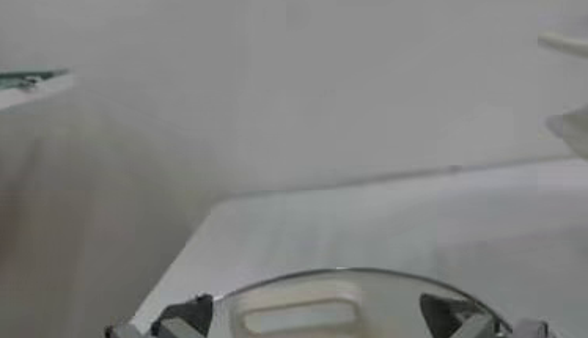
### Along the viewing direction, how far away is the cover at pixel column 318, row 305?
314 mm.

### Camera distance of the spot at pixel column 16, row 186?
772 mm.

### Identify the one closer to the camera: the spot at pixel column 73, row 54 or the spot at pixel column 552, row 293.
The spot at pixel column 552, row 293.

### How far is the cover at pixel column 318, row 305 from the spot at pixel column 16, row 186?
633 mm.

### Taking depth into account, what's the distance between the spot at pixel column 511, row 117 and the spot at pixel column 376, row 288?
339 mm.

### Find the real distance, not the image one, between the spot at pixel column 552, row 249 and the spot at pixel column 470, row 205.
124 mm.

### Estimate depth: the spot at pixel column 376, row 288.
425 mm.

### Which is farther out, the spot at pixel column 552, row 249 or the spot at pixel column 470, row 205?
The spot at pixel column 470, row 205.

